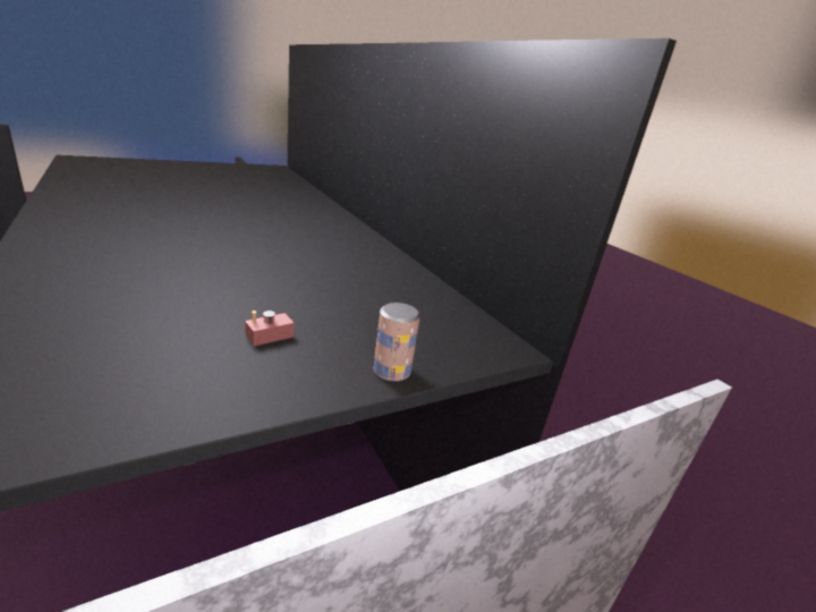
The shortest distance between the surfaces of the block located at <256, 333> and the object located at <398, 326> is 17 centimetres.
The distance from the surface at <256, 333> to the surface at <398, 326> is 27 centimetres.
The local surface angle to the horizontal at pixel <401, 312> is 0 deg.
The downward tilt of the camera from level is 26 deg.
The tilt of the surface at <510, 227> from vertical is 0 deg.
